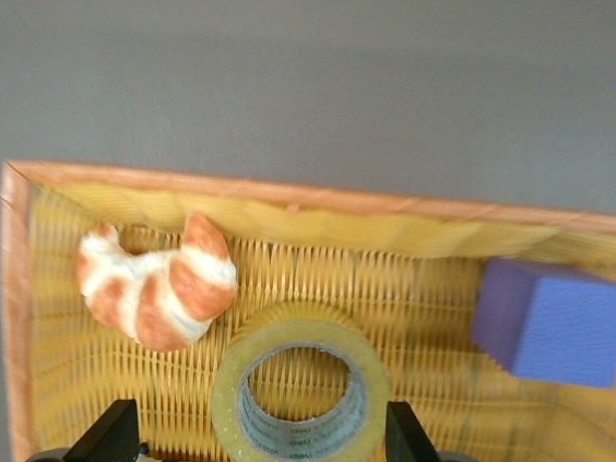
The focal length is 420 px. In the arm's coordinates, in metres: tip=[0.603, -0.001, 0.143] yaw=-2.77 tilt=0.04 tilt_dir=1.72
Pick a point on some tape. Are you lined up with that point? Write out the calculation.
Tape: pixel (301, 394)
Where the gripper would land: (273, 350)
Error right in the picture ≈ 0.018 m
Error up in the picture ≈ -0.052 m
Picture right, in the arm's axes = (cos(yaw), sin(yaw)) = (cos(-2.77), sin(-2.77)) = (-0.932, -0.363)
Picture up, in the arm's axes = (-sin(yaw), cos(yaw)) = (0.363, -0.932)
Move = error right × picture right + error up × picture up = 0.018 × (-0.932, -0.363) + (-0.052) × (0.363, -0.932) = (-0.036, 0.042) m
Target = tip + move = (0.603, -0.001) + (-0.036, 0.042) = (0.567, 0.041) m
Distance to move = √((-0.036)² + 0.042²) = 0.055 m
Lined up (within 0.02 m)? 0.055 ≥ 0.02, so no
